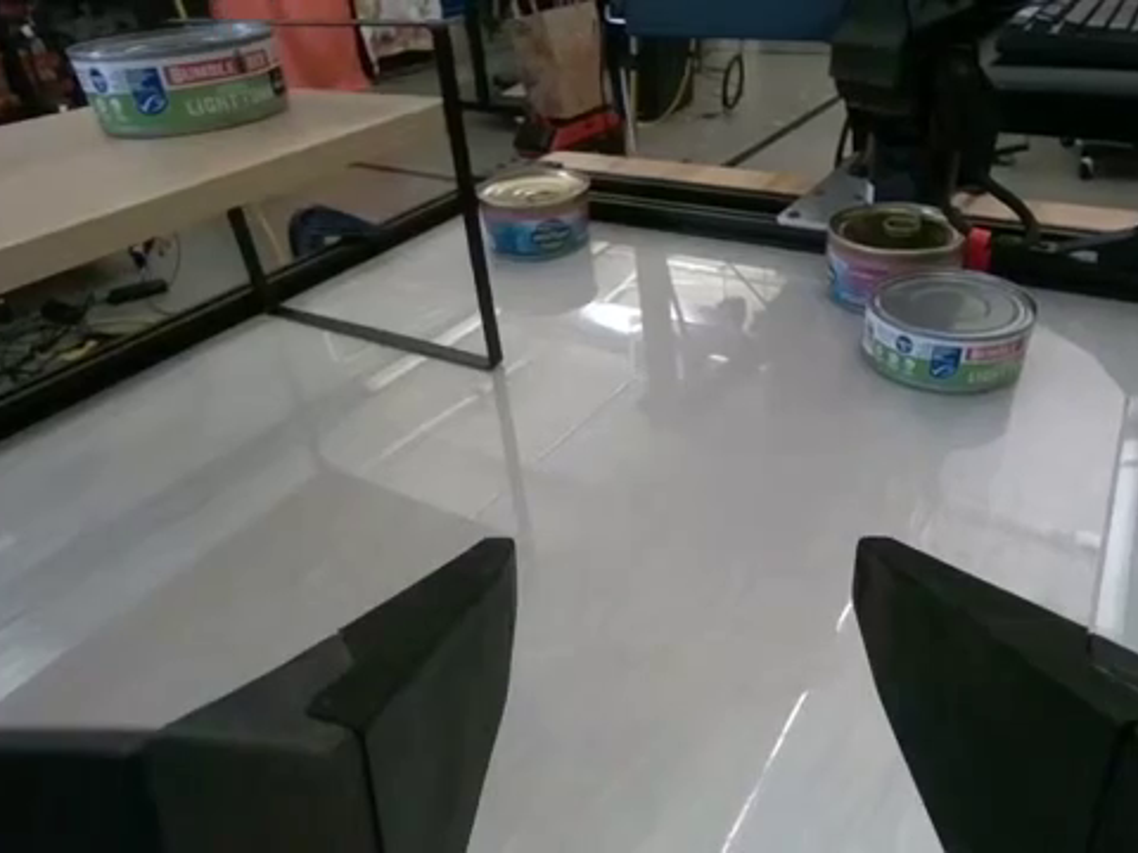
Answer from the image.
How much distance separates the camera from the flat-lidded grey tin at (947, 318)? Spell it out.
forty centimetres
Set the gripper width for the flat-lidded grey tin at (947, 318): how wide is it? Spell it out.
eight centimetres
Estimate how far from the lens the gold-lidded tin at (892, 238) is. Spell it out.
forty-eight centimetres
